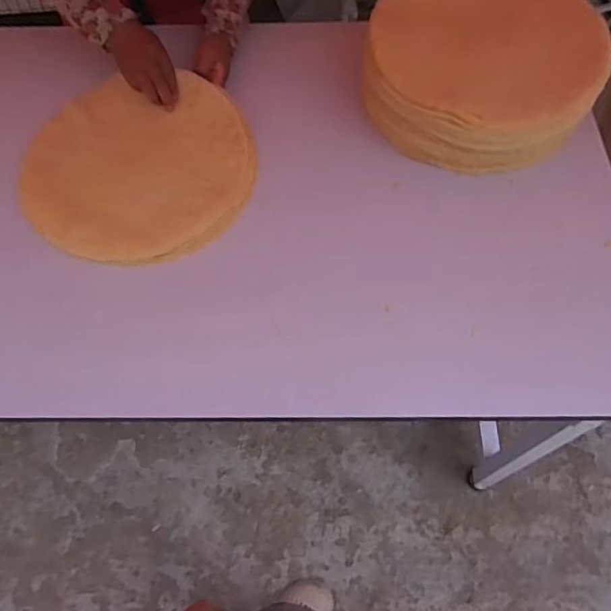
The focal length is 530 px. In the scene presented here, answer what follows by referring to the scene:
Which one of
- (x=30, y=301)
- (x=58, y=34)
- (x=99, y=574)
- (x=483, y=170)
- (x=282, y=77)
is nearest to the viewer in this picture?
(x=30, y=301)

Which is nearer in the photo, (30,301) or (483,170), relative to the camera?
(30,301)

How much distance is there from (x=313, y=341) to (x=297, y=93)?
1.535 feet

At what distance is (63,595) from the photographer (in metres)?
1.241

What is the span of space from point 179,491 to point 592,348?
1.037 metres

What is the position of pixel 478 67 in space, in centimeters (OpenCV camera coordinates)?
(26.3, -36.2, 80.5)

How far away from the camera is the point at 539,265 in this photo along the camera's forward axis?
2.561 ft

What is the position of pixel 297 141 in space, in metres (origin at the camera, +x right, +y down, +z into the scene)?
(-0.014, -0.276, 0.896)

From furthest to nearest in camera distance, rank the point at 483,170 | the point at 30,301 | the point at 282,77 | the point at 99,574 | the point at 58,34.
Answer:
the point at 99,574 > the point at 58,34 > the point at 282,77 > the point at 483,170 > the point at 30,301

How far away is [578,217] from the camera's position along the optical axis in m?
0.814

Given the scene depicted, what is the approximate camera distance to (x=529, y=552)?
126.0 cm

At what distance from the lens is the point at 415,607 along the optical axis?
1.210m

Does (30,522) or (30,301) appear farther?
(30,522)

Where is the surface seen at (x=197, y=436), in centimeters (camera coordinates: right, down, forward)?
(-28.6, 34.7, 140.3)

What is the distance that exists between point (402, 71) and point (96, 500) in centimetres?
120.8

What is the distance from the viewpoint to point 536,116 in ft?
2.482

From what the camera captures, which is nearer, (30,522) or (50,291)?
(50,291)

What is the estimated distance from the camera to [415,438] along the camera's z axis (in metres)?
1.374

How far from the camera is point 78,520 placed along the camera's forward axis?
1.314 m

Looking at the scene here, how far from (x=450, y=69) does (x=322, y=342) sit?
45.7cm

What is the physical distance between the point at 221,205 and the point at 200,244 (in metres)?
0.076

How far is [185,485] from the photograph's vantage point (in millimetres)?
1356

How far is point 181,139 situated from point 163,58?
141 millimetres
